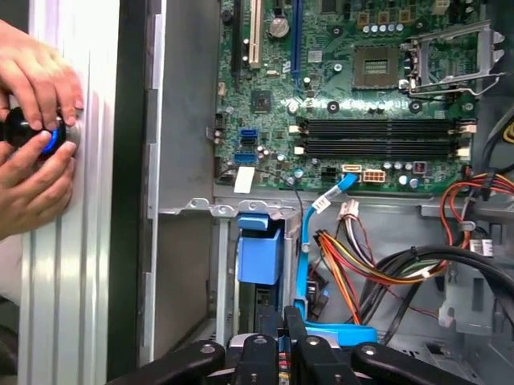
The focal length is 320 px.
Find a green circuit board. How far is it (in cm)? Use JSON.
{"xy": [340, 39], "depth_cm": 31.2}
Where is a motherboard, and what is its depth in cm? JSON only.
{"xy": [336, 87], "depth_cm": 31.4}
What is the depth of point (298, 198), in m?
0.33
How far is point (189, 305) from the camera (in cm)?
29.4
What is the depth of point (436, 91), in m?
0.28
